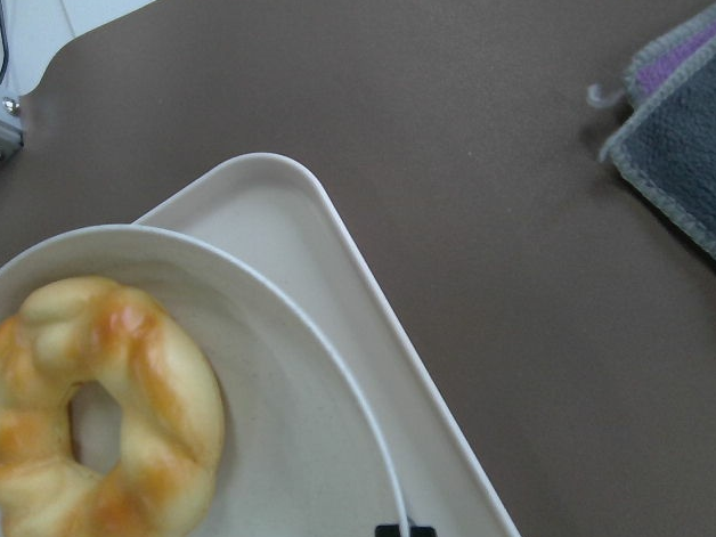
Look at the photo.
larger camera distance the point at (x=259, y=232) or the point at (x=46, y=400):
the point at (x=259, y=232)
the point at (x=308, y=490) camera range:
18.3 cm
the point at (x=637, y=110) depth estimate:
18.8 cm
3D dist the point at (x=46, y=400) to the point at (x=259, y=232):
10.0 cm
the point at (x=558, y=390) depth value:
18.5 cm
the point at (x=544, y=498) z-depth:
18.0 cm
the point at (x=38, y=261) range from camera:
18.7 cm
